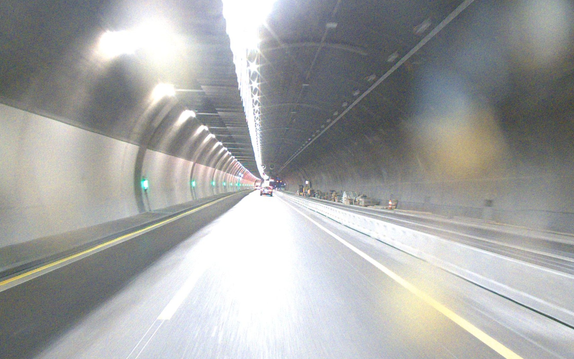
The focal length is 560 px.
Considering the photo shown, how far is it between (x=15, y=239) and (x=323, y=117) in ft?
133

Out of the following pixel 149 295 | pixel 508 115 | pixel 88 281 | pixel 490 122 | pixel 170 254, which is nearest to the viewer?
pixel 149 295

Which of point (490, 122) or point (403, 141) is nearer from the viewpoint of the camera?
point (490, 122)

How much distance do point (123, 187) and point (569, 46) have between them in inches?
676

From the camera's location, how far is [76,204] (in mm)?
17270

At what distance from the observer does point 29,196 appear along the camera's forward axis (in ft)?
45.7

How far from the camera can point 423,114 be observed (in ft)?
103

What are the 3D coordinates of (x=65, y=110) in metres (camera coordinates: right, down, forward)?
(-6.16, -1.84, 15.46)

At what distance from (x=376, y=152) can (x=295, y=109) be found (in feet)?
26.0

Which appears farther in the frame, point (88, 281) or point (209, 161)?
point (209, 161)

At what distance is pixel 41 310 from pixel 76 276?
2.52 meters

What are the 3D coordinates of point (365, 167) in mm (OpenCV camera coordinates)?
(8075, -1164, 57241)

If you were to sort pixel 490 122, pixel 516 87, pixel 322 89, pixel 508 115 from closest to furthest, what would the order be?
pixel 516 87, pixel 508 115, pixel 490 122, pixel 322 89

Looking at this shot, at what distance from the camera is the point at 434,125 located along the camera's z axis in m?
31.2

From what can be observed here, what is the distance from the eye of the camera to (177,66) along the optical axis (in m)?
22.0

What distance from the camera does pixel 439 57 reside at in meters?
23.6

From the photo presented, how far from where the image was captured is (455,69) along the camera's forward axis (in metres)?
23.6

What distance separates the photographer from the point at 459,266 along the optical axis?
9931mm

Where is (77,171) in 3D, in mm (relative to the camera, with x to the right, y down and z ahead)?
(-6630, -259, 17555)

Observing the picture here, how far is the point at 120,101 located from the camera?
64.5 ft

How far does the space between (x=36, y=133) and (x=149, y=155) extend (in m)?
13.9

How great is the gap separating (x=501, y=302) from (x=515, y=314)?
0.72 metres

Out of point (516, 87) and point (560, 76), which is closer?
point (560, 76)
